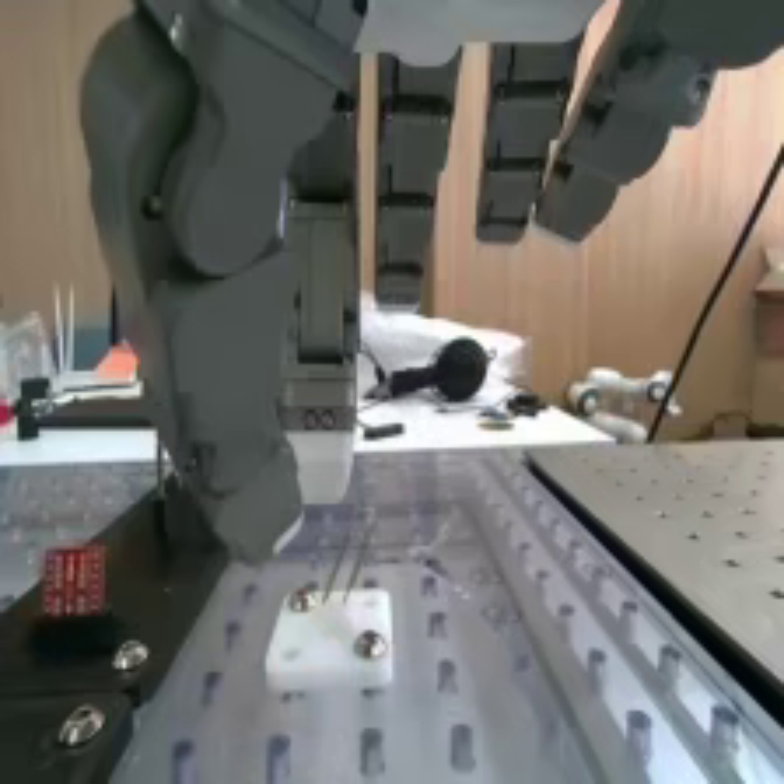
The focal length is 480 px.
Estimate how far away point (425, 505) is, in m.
0.286
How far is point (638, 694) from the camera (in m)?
0.144
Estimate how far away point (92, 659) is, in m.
0.148
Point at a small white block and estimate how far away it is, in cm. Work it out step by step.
Pixel: (309, 652)
Endpoints: (329, 596), (329, 687)
Size in pixels = 687 - 596 = 91 px
Physical size ≈ 3.0 cm
Depth = focal length × physical size / size in pixels = 480 × 3.0 / 91 = 15.8 cm
